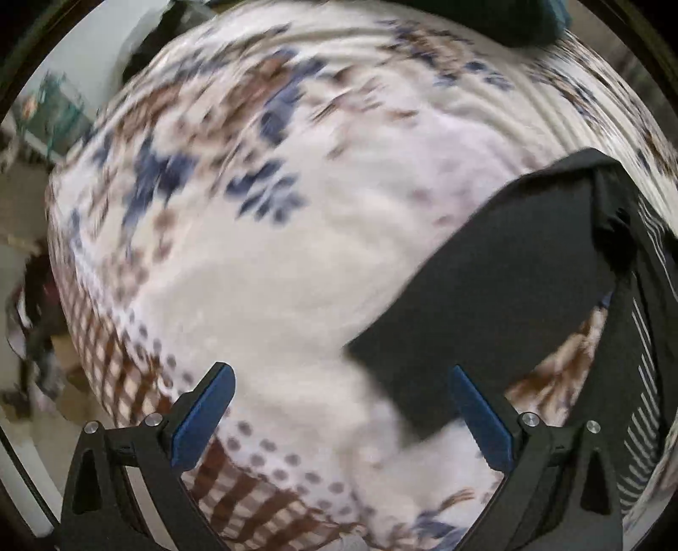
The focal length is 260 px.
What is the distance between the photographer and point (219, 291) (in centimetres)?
17.6

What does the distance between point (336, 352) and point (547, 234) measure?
0.207 m

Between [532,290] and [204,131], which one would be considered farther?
[204,131]

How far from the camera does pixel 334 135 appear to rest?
0.198m

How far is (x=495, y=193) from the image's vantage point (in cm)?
18.6

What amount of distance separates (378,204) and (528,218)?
0.445 ft

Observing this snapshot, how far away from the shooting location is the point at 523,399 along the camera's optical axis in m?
0.156

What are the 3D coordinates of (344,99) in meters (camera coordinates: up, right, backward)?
(0.183, 0.003, -0.207)

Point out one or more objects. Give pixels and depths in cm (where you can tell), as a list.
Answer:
- green rack (59, 115)
- floral bedspread (276, 254): 18.0 cm

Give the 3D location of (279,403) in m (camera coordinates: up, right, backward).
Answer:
(-0.079, -0.042, -0.158)

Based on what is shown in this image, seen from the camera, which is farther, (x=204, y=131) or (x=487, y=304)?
(x=204, y=131)

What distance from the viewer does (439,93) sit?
0.209 meters

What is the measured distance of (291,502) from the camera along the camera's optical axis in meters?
0.145

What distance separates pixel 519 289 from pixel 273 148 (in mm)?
233

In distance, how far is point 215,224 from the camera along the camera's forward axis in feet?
0.612

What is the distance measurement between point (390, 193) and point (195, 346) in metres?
0.186

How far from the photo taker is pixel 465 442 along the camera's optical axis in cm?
15.3
